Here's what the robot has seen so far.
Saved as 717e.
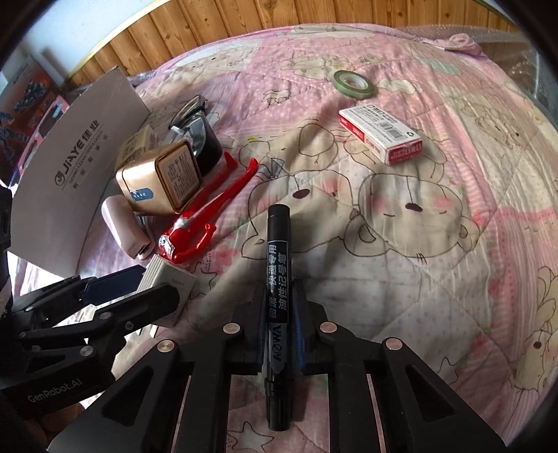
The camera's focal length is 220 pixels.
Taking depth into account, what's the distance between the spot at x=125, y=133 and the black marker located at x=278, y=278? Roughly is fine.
33 centimetres
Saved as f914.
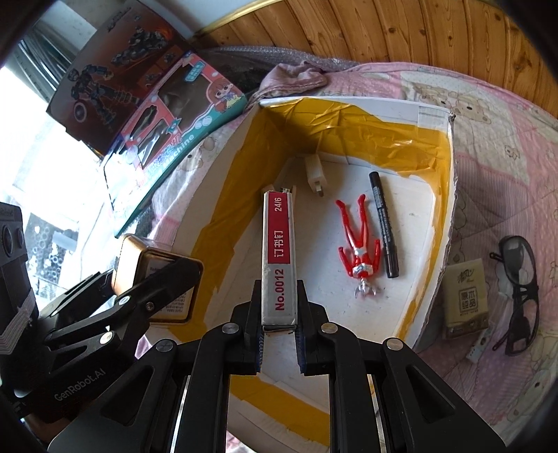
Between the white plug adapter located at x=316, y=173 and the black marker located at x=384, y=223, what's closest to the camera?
the black marker
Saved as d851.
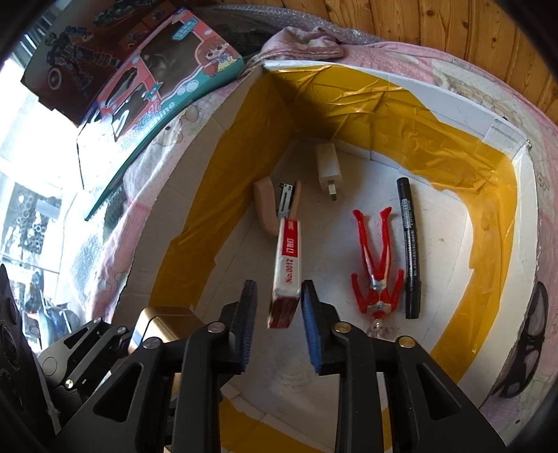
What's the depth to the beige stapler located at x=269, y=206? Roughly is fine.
20 centimetres
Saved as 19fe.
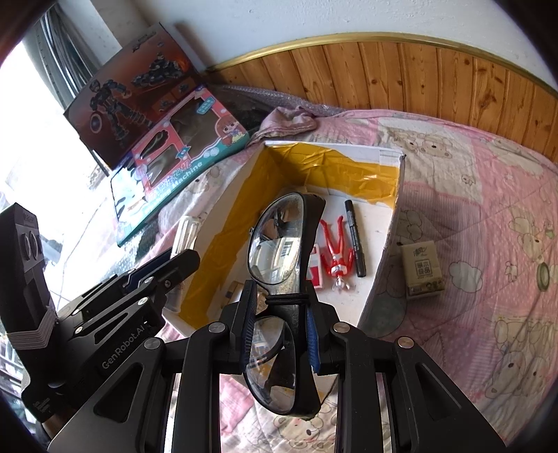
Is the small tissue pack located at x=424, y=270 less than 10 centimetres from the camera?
no
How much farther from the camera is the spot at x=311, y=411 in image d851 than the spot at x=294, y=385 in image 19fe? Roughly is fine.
7 centimetres
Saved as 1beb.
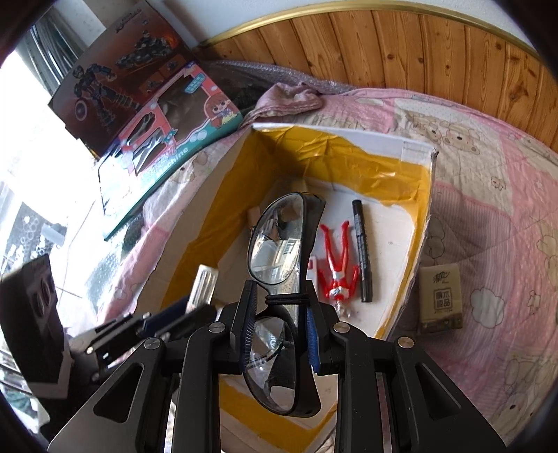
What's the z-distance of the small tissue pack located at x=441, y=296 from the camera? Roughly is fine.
17 centimetres
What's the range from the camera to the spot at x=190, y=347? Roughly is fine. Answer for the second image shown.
7 centimetres
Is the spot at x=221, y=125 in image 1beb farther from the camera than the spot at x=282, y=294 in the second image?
yes
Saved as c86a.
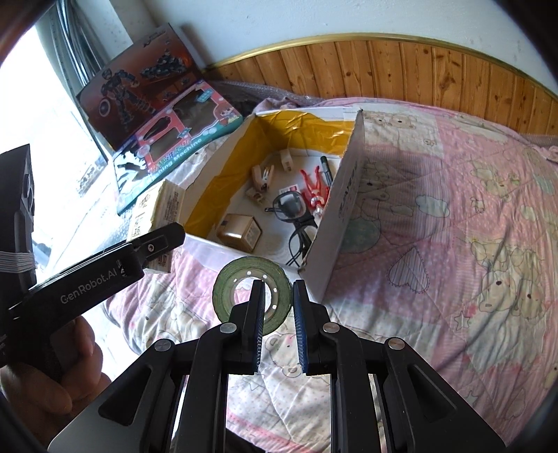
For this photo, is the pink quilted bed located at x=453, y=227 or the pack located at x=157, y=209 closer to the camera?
the pack
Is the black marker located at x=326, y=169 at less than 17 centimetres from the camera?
no
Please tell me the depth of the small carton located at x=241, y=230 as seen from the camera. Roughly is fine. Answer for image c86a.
32 centimetres
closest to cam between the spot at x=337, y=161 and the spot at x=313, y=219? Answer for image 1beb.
the spot at x=313, y=219
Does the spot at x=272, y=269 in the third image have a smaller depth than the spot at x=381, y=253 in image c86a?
yes
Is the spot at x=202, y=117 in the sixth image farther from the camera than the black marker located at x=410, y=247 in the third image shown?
yes
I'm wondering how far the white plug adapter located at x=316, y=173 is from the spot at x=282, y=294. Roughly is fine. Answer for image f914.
22 centimetres
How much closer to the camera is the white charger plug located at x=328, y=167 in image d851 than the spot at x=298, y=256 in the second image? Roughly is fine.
7 centimetres
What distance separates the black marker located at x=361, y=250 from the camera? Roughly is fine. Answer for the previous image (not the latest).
24 centimetres
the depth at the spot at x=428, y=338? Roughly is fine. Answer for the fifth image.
17 centimetres
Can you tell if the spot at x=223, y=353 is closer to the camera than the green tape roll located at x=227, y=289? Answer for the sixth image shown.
yes
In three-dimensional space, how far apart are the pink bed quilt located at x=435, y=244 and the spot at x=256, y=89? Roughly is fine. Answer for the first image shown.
26 centimetres
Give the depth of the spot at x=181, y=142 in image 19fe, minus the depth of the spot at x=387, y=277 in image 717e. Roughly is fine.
42 centimetres
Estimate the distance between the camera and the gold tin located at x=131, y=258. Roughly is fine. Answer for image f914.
11 centimetres
